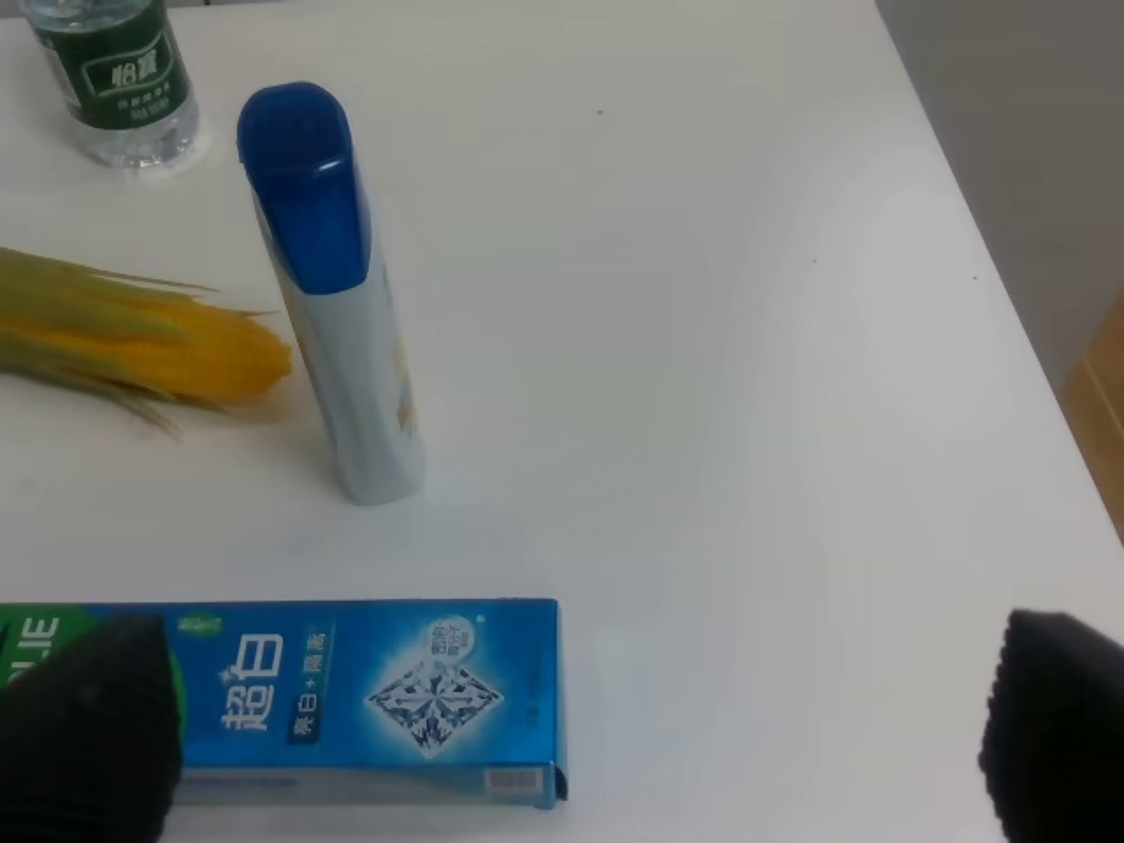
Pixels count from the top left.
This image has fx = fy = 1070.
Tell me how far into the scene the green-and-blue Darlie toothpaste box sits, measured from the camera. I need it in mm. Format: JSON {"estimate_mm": 346}
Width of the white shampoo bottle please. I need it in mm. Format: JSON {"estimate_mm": 32}
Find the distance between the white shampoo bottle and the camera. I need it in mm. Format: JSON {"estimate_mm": 342}
